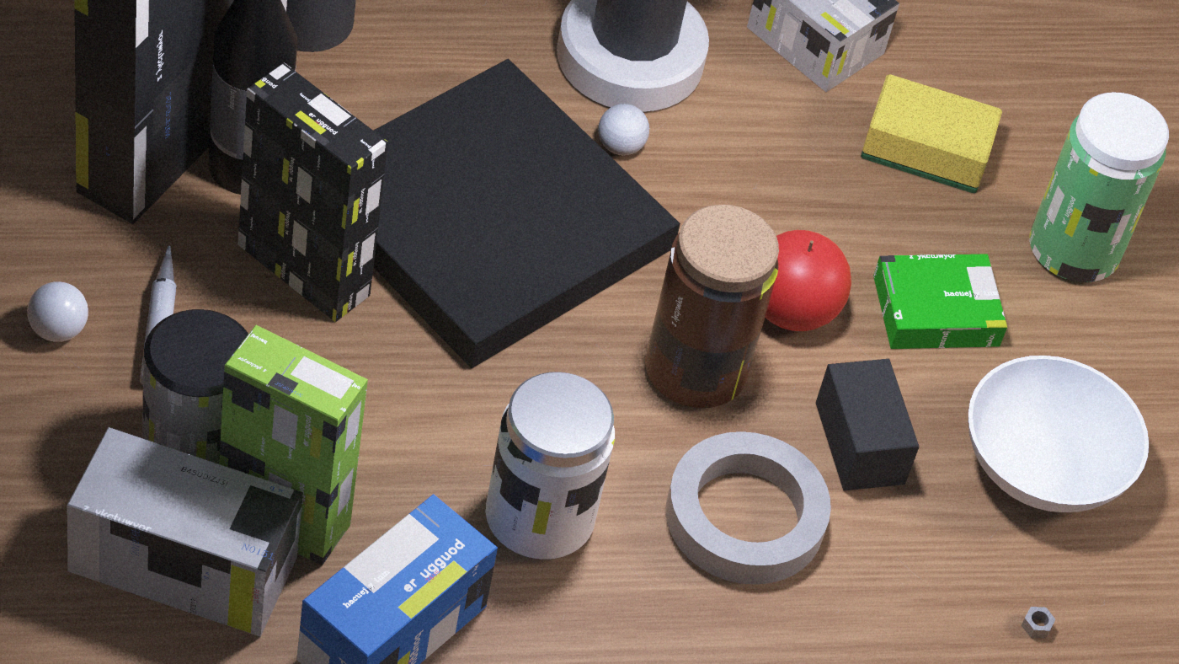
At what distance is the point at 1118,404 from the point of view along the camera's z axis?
2139mm

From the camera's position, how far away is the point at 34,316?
6.775ft

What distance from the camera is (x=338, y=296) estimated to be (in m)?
2.111

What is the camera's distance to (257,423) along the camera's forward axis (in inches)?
75.50

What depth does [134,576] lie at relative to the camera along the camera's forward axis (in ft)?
6.409

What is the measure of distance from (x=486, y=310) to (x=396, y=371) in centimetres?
7.9

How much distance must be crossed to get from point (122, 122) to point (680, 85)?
1.497ft

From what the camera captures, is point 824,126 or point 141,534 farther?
point 824,126

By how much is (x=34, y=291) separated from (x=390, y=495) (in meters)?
0.293

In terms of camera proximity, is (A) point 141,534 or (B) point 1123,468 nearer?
(A) point 141,534

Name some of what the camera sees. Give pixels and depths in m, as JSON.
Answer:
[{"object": "box", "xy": [311, 191], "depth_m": 2.054}, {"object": "sponge", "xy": [931, 133], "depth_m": 2.278}]

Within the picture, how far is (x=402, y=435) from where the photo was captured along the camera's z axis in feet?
6.828

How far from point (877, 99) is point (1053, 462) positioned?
0.367m

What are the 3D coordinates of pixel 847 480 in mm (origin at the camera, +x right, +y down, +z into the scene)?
(185, 106, 2091)

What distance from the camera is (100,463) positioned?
1936 millimetres

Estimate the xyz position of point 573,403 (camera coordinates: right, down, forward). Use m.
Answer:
(-0.011, 0.048, 1.962)

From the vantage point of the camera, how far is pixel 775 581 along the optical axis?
2.045 meters
